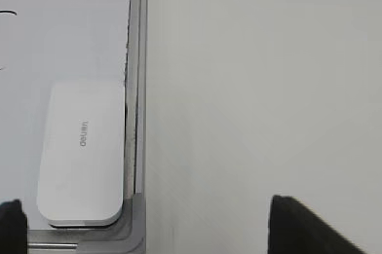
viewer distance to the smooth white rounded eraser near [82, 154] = 39.3 cm.
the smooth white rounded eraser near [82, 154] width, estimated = 6.6 cm.
